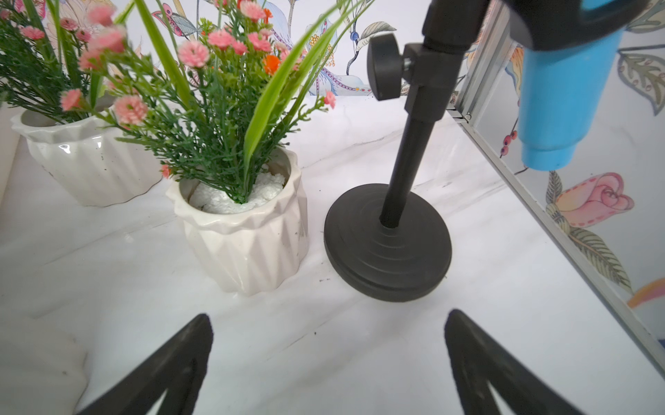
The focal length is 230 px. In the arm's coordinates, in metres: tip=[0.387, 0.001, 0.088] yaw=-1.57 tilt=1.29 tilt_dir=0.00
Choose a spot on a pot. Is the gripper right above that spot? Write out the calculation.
Pot: pixel (250, 247)
Where the gripper would land: (323, 379)
Offset right in the picture: about -0.047 m
Offset up in the picture: about 0.052 m
Picture right, in the arm's axes = (cos(yaw), sin(yaw)) = (cos(-1.57), sin(-1.57)) = (0.001, -1.000)
Picture up, in the arm's axes = (-sin(yaw), cos(yaw)) = (1.000, 0.001)
Move = offset right * picture right + offset up * picture up = -0.047 * (0.001, -1.000) + 0.052 * (1.000, 0.001) = (0.052, 0.047) m
Goal = tip + move = (0.387, 0.001) + (0.052, 0.047) = (0.439, 0.048) m
Length of the move = sqrt(0.052^2 + 0.047^2) = 0.070 m
Lined up (within 0.02 m)? 0.070 >= 0.02, so no
